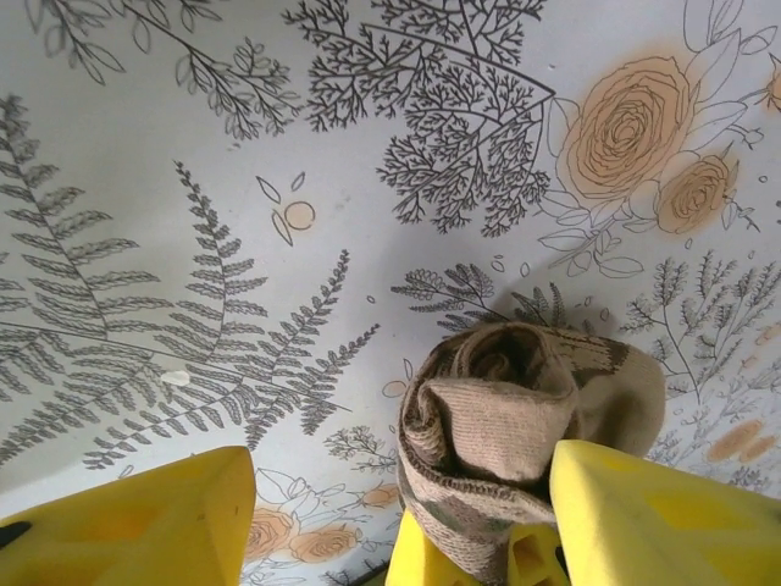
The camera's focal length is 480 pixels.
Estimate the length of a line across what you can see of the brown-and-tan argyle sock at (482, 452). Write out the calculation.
Actual size ≈ 8.2 cm
Endpoints: (414, 515), (607, 339)
Size in pixels = √((607 − 414)² + (515 − 339)²) = 261 px
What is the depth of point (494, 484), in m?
0.111
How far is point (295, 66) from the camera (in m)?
0.094
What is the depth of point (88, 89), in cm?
8.5
